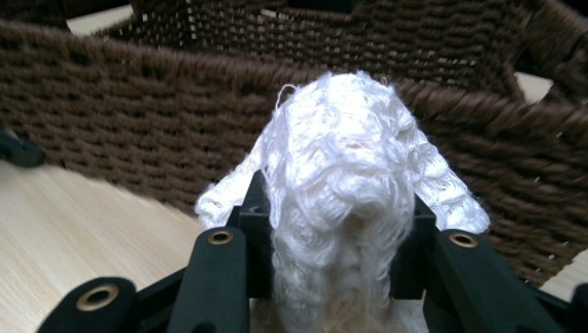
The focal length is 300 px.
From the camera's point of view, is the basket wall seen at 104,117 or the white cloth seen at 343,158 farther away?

My answer is the basket wall.

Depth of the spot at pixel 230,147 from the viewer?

I'd say 16.1cm.

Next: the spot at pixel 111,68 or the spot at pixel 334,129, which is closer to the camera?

The spot at pixel 334,129, I think.

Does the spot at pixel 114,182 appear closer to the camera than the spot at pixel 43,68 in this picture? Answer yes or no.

No

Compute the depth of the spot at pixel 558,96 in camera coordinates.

Roughly 16.5cm from the viewpoint.

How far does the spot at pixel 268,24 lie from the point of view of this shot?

It's about 37.2cm away.

